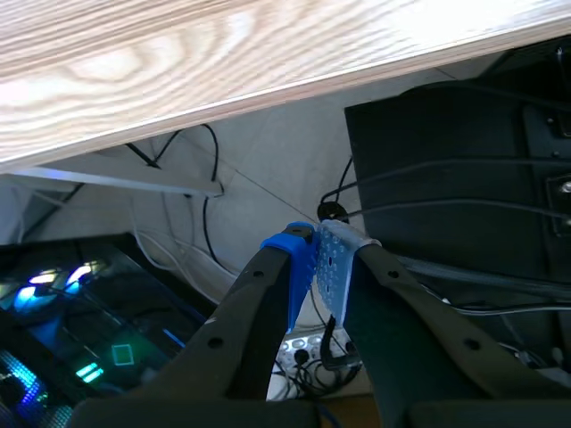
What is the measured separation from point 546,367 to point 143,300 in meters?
0.77

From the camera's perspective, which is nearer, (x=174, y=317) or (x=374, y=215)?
(x=374, y=215)

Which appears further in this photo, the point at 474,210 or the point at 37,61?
the point at 474,210

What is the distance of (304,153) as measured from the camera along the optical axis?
0.86 meters

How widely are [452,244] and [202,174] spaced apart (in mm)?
699

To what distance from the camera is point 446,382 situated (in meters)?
0.06

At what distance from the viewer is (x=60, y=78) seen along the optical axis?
0.509 feet

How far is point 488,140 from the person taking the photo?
1.088 feet

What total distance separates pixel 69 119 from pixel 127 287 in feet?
2.47

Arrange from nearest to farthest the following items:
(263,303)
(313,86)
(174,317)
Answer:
(263,303) < (313,86) < (174,317)

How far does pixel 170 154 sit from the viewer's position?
3.036ft

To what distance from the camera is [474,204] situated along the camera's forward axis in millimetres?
337

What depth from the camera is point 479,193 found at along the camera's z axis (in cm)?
33.6

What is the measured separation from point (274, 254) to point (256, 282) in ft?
0.05

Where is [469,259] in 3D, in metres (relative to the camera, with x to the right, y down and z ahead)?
(0.178, 0.037, 0.340)

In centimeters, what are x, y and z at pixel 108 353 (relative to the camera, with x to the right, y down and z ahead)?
(-39.1, 29.0, 75.8)

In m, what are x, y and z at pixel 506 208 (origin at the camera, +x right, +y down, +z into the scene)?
(0.208, -0.012, 0.332)

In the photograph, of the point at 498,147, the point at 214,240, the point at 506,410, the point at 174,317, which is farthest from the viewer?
the point at 214,240

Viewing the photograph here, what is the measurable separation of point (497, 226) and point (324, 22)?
286mm

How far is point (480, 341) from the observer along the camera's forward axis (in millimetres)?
65

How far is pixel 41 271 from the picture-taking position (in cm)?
67.9

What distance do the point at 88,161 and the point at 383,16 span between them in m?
0.41

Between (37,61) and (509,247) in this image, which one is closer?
(37,61)
